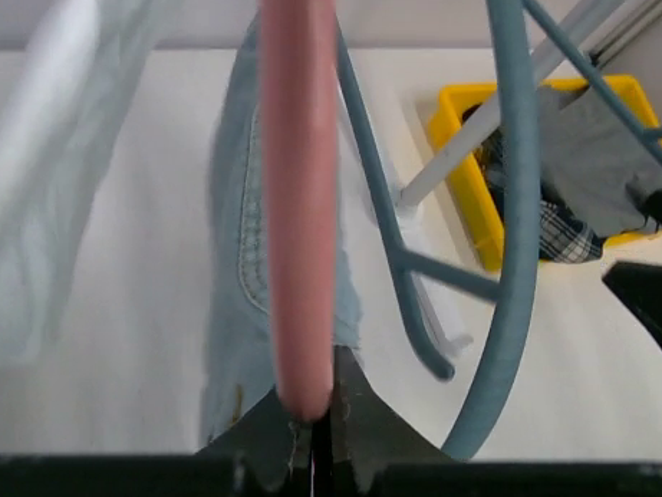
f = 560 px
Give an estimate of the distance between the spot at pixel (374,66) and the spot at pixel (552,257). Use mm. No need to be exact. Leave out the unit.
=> 344
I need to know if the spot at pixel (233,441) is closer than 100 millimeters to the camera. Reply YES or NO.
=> YES
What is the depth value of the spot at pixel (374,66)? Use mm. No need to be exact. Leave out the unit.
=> 764
